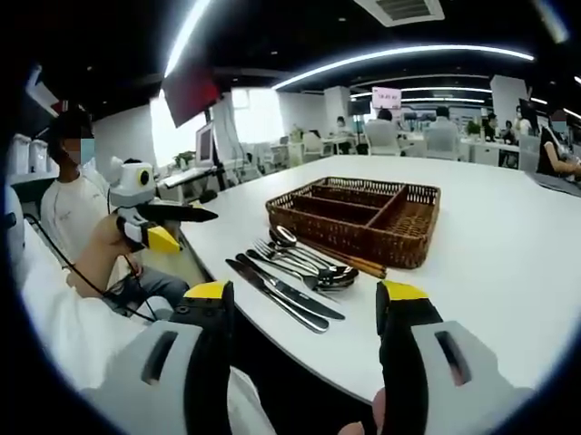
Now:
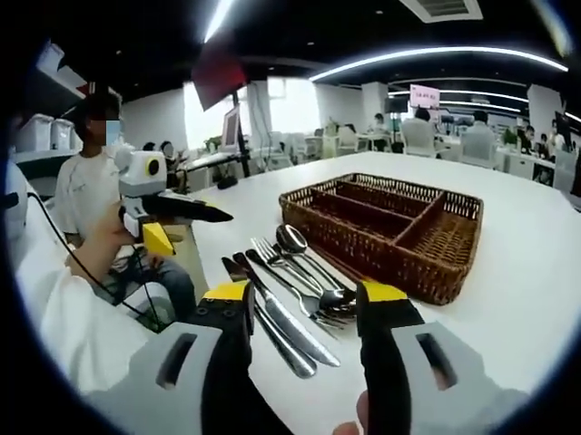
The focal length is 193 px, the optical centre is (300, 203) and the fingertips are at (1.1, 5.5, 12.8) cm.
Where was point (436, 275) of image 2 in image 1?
[402, 245]
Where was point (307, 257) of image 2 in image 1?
[299, 248]
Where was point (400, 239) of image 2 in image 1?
[371, 225]
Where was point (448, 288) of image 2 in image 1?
[414, 254]
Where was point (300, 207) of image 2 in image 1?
[285, 209]
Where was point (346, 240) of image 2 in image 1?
[329, 231]
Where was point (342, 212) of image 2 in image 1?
[320, 210]
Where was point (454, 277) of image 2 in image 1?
[417, 245]
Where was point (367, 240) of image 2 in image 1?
[346, 228]
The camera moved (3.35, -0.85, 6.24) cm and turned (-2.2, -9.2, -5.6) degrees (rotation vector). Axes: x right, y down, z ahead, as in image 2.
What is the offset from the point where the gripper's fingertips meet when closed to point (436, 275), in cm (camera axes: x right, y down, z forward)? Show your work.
Match in image 1: (402, 245)
Lens distortion: too large to triangulate
Depth by eye ≈ 14.8 cm
Right of the camera ≈ 13.6 cm
Down from the camera ≈ 7.2 cm
Offset = (right, down, depth) - fingertips = (13.6, 7.2, 14.8) - (1.1, 5.5, 12.8) = (12.5, 1.7, 2.0) cm
Between the fingers? no
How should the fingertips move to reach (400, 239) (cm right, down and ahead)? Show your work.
Match in image 1: (371, 225)
Lens distortion: too large to triangulate
Depth by eye ≈ 21.0 cm
Right of the camera ≈ 12.3 cm
Down from the camera ≈ 4.4 cm
Offset = (right, down, depth) - fingertips = (12.3, 4.4, 21.0) - (1.1, 5.5, 12.8) = (11.2, -1.1, 8.2) cm
Between the fingers? no
